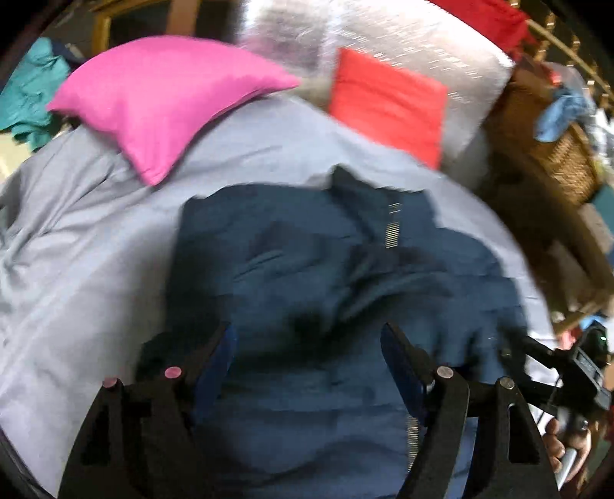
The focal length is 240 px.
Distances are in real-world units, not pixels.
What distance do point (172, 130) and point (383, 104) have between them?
0.582 meters

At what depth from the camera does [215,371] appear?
8.1 cm

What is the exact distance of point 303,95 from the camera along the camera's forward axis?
67.1 centimetres

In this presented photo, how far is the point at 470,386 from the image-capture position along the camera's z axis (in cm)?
6.2

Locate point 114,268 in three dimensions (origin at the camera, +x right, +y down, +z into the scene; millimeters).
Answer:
(-195, 6, 181)

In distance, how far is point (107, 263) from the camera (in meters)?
0.180

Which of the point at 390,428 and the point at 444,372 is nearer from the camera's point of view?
the point at 444,372

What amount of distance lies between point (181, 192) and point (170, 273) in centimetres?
14.0

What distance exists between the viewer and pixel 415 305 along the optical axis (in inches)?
6.77

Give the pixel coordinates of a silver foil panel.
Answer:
(383, 30)

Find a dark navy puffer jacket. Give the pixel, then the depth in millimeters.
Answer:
(326, 261), 201 millimeters

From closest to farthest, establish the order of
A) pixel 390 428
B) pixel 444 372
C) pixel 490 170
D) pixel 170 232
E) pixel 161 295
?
pixel 444 372 → pixel 390 428 → pixel 161 295 → pixel 170 232 → pixel 490 170

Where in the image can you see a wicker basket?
(556,153)

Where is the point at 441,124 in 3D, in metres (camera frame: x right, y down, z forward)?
(0.442, -0.454, 0.579)

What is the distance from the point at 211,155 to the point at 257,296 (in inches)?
11.13

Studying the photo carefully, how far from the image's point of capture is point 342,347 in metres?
0.156

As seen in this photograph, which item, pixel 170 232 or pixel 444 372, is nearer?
pixel 444 372

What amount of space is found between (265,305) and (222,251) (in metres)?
0.059

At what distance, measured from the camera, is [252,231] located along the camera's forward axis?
0.209 metres

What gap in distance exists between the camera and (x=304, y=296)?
6.78 inches

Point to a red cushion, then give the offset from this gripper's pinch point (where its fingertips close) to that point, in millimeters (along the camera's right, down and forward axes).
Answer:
(388, 103), offset (238, -500, 410)

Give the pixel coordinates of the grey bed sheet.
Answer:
[96,250]

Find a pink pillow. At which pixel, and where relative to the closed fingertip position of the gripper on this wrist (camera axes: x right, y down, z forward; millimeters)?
(161, 100), offset (-181, -238, 68)
